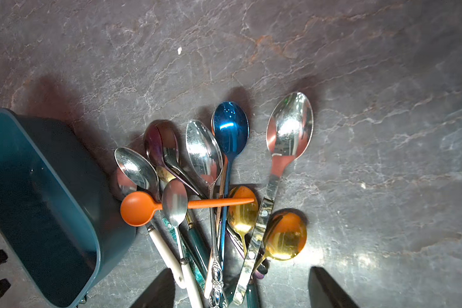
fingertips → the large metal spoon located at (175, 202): 16.4 cm
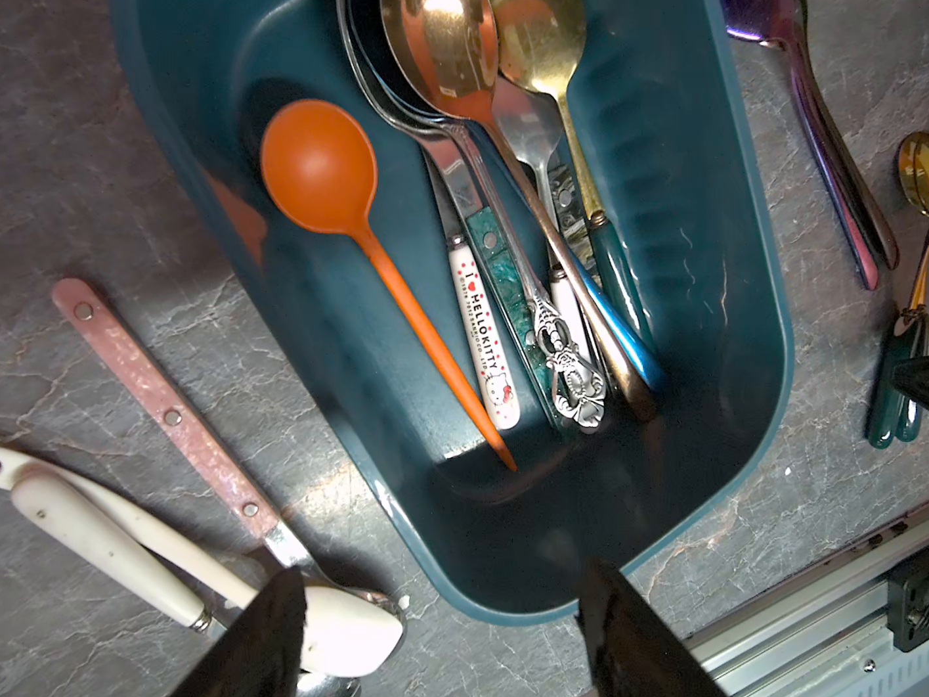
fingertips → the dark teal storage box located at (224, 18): 17.1 cm
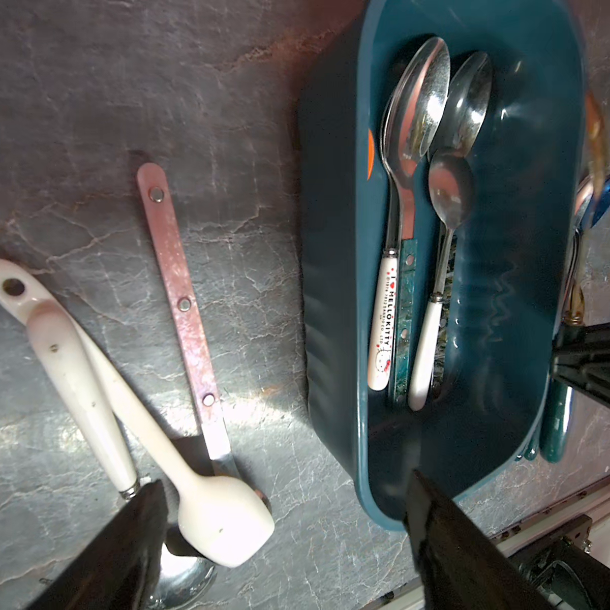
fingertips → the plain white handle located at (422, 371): 17.6 cm
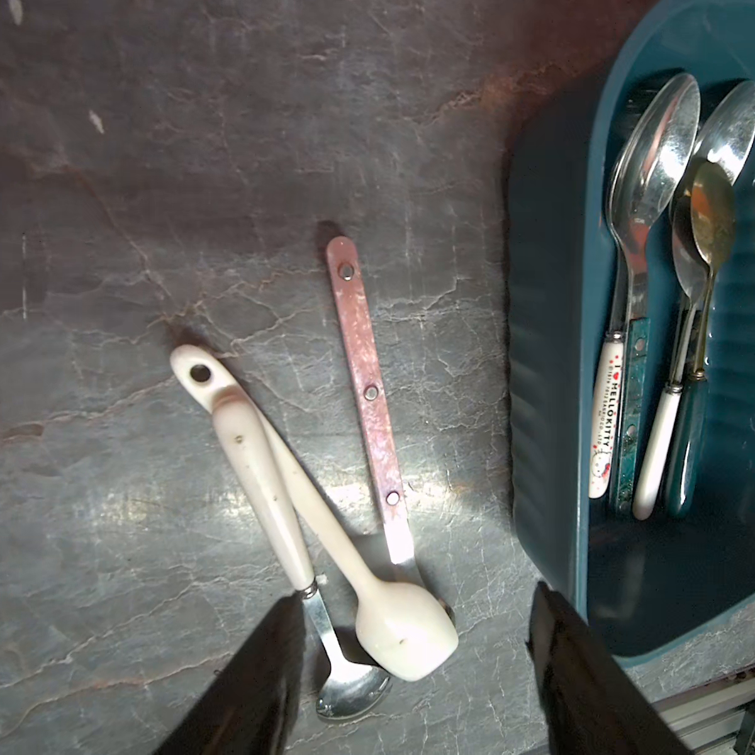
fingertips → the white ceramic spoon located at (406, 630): 10.6 cm
